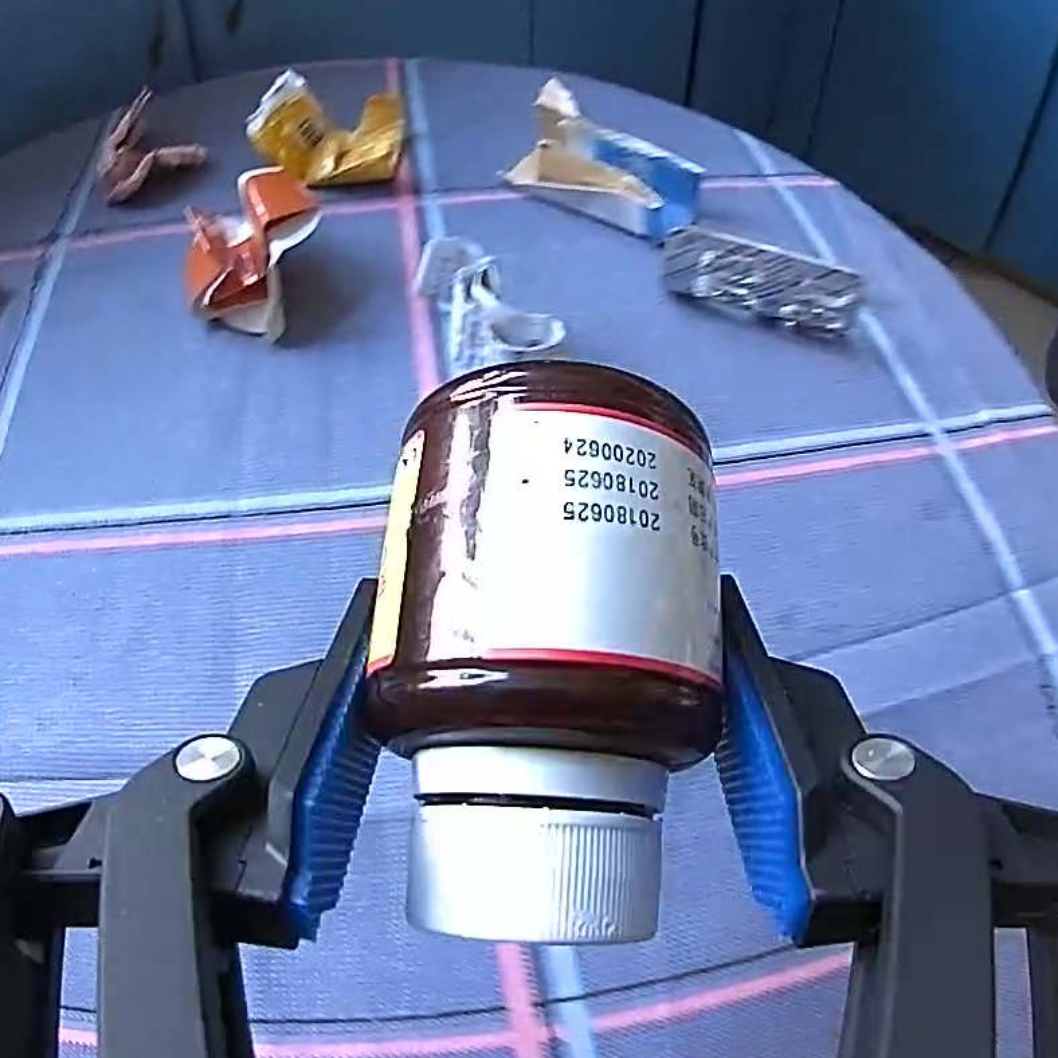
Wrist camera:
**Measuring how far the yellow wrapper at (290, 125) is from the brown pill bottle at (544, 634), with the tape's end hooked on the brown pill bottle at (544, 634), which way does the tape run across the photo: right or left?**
left

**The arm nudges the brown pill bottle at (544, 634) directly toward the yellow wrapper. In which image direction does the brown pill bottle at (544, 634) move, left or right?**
left

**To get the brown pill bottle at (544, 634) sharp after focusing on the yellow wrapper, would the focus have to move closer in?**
yes

